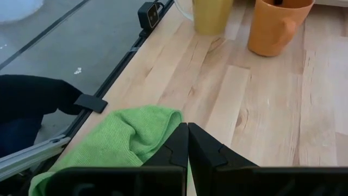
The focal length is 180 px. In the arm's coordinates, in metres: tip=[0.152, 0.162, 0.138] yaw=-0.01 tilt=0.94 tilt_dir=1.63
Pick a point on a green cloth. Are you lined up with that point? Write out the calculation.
Green cloth: at (120, 142)
Where the gripper would land, going straight down: (189, 176)
Error right in the picture ≈ -0.090 m
Error up in the picture ≈ 0.035 m
Picture right, in the arm's axes = (cos(yaw), sin(yaw)) = (cos(-0.01), sin(-0.01)) = (1.000, -0.010)
Picture up, in the arm's axes = (-sin(yaw), cos(yaw)) = (0.010, 1.000)
Move = error right × picture right + error up × picture up = -0.090 × (1.000, -0.010) + 0.035 × (0.010, 1.000) = (-0.090, 0.036) m
New position = tip + move = (0.152, 0.162) + (-0.090, 0.036) = (0.062, 0.198) m
Length of the move = √((-0.090)² + 0.036²) = 0.097 m
Lined up (within 0.02 m)? 0.097 ≥ 0.02, so no
